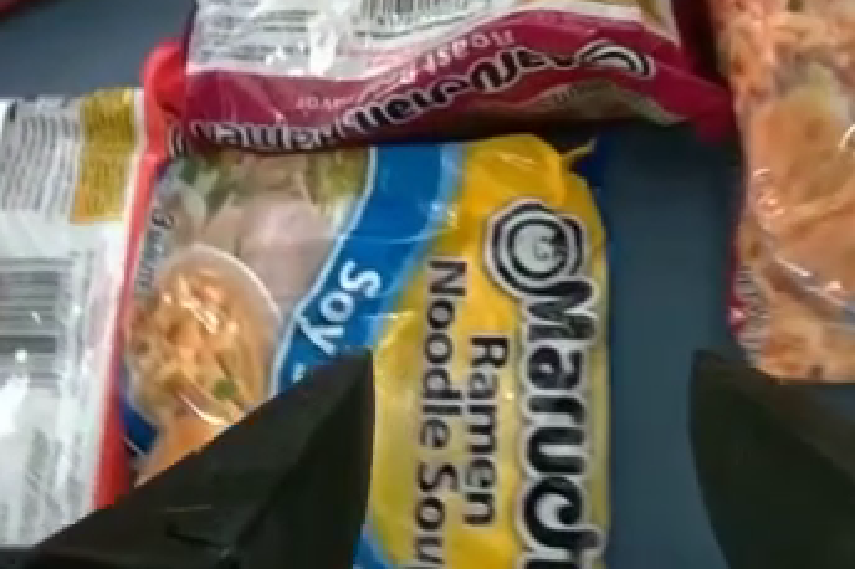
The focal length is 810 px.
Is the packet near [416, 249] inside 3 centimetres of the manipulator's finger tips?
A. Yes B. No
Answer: B. No
